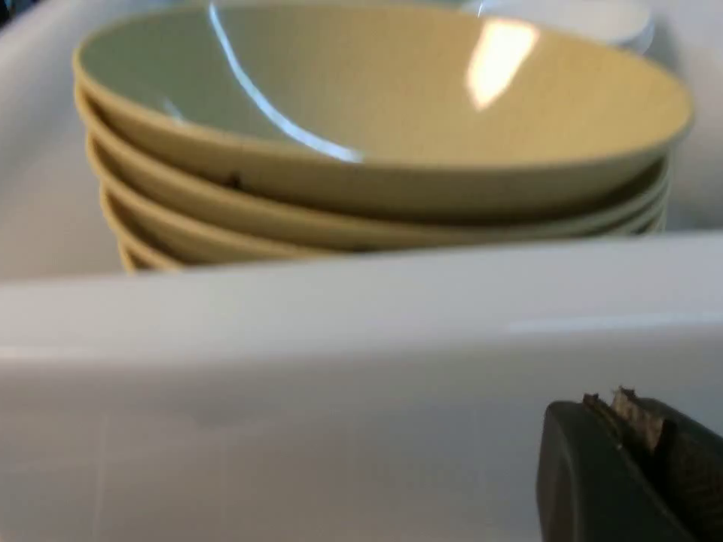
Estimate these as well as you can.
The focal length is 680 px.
Checking the spot at (476, 220) against the spot at (393, 66), the farther from the camera turns out to be the spot at (393, 66).
The spot at (150, 31) has a depth from the camera of two hundred eighty-two millimetres.
The spot at (350, 166) is at a depth of one hundred sixty-eight millimetres.
From the viewpoint of this photo, the spot at (76, 335) is one hundred thirty-one millimetres away.
The camera is separated from the spot at (485, 266) by one hundred thirty-six millimetres.
